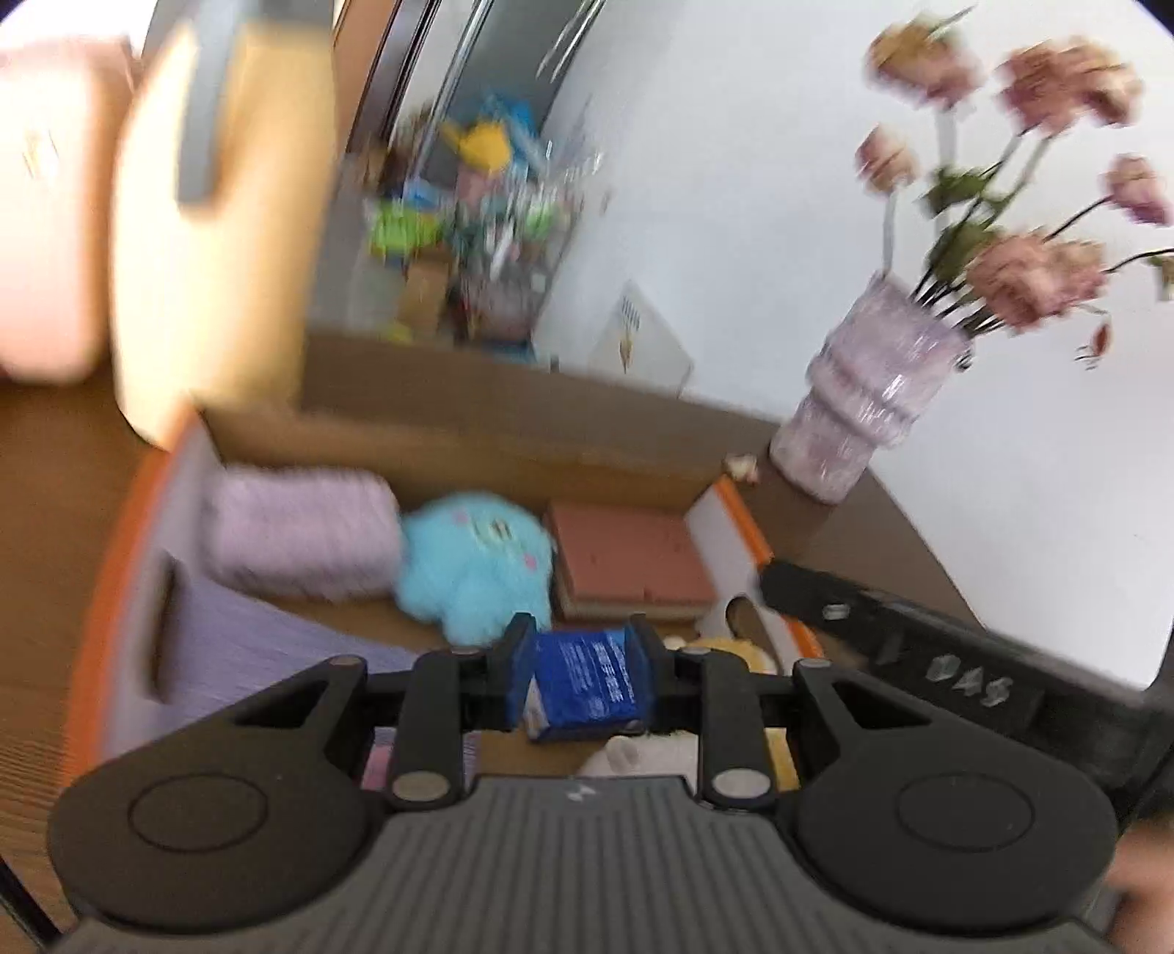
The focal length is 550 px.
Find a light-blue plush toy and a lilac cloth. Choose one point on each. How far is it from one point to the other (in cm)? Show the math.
Light-blue plush toy: at (478, 558), depth ≈ 27.6 cm
Lilac cloth: at (320, 531), depth ≈ 23.9 cm
Offset in the image plane ≈ 7.3 cm
Depth offset = 27.6 - 23.9 = 3.7 cm
Distance = √(offset in the image plane² + depth offset²) = √(7.3² + 3.7²) = 8.2 cm
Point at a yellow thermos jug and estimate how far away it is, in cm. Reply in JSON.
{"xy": [226, 150], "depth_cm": 17.7}
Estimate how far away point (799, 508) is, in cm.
53.5
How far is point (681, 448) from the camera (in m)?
0.516
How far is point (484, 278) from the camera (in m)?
1.896
